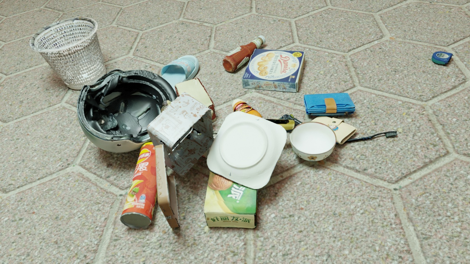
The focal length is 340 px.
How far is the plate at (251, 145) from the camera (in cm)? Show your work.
Edges: (260, 117), (233, 181)
Physical size parallel to the image plane ≈ 15.9 cm
Size in pixels = √((260 - 233)² + (181 - 117)²) = 69 px
Depth = focal length × physical size / size in pixels = 340 × 15.9 / 69 = 78.3 cm
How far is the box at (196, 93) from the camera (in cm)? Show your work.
Edges: (174, 86), (216, 116)
Physical size parallel to the image plane ≈ 15.8 cm
Size in pixels = √((216 - 174)² + (116 - 86)²) = 52 px
Depth = focal length × physical size / size in pixels = 340 × 15.8 / 52 = 103.3 cm
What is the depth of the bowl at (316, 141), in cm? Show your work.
Edges: (290, 141), (336, 141)
Physical size parallel to the image plane ≈ 11.8 cm
Size in pixels = 336 - 290 = 46 px
Depth = focal length × physical size / size in pixels = 340 × 11.8 / 46 = 87.2 cm
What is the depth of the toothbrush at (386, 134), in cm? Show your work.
Edges: (345, 141), (397, 135)
Physical size parallel to the image plane ≈ 13.7 cm
Size in pixels = √((397 - 345)² + (141 - 135)²) = 52 px
Depth = focal length × physical size / size in pixels = 340 × 13.7 / 52 = 89.6 cm
